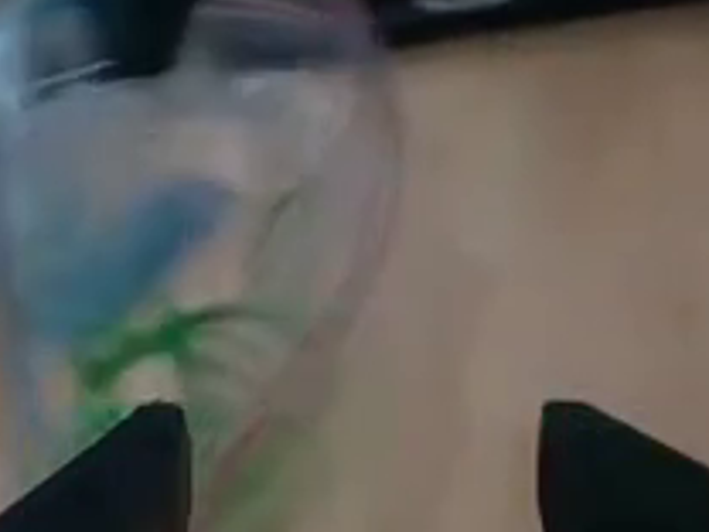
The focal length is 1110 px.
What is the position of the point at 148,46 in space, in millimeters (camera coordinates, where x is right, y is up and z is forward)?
(-34, 36, 178)

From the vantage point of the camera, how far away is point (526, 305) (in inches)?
18.59

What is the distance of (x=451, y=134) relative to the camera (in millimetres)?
583

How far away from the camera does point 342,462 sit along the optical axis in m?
0.435

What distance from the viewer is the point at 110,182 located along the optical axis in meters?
0.173

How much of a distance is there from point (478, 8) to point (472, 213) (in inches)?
6.39

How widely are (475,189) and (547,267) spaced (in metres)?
0.073

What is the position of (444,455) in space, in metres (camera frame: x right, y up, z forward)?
(0.034, -0.072, 0.423)

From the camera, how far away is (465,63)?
63.4cm

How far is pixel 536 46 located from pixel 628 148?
118 mm

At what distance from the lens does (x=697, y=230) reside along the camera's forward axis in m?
0.476

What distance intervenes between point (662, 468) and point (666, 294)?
37.3 cm

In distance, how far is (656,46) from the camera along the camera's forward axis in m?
0.589

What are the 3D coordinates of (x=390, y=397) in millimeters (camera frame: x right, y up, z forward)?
(14, -54, 455)

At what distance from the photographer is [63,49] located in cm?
17.9

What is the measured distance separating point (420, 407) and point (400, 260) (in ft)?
0.307

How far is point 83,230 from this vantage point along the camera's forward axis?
16.9 centimetres
